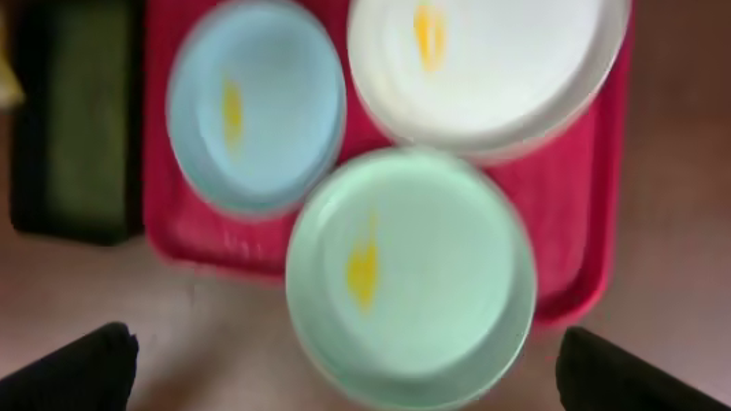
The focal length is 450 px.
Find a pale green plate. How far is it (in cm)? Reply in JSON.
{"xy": [409, 276], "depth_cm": 34.1}
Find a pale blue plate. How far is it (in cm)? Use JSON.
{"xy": [255, 103], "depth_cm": 41.7}
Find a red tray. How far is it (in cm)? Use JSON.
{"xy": [581, 233], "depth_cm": 30.6}
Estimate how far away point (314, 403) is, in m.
0.389
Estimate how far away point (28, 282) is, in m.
0.555
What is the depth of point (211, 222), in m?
0.436
